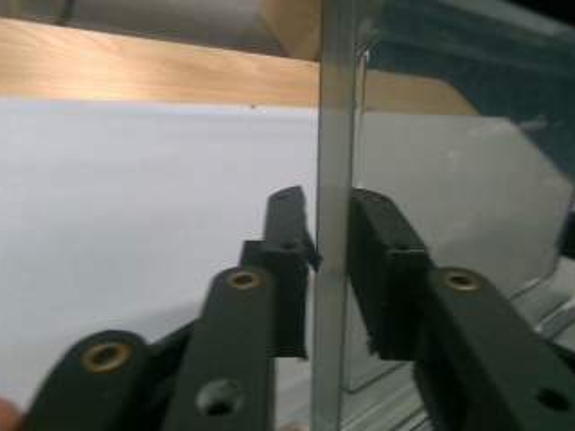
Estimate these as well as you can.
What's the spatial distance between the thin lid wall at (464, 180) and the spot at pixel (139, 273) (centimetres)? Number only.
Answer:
14.5
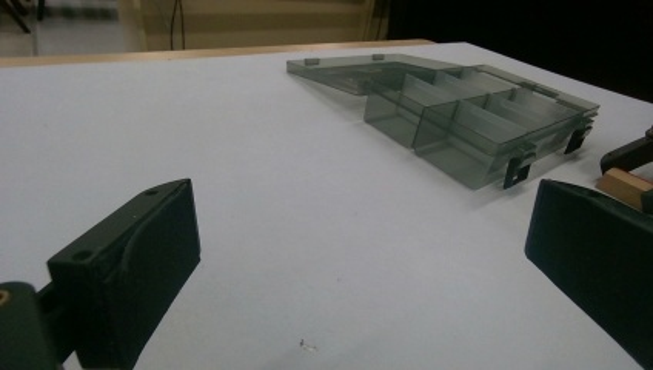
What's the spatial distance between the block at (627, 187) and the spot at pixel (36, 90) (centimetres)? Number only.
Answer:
48.7
